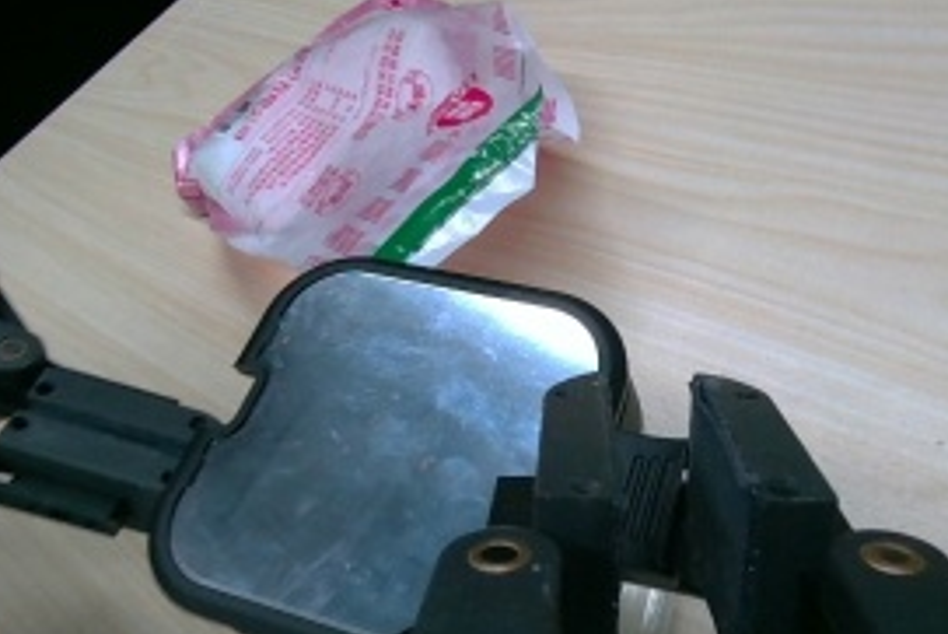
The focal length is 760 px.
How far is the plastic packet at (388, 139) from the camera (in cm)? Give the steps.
True size ≈ 12.4 cm
Edges: (246, 251), (525, 33)
Size in pixels = √((525 − 246)² + (251 − 33)²) = 354 px
Distance = focal length × true size / size in pixels = 760 × 12.4 / 354 = 26.6 cm
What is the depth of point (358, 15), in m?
0.334
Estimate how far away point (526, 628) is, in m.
0.061
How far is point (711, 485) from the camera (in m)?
0.089
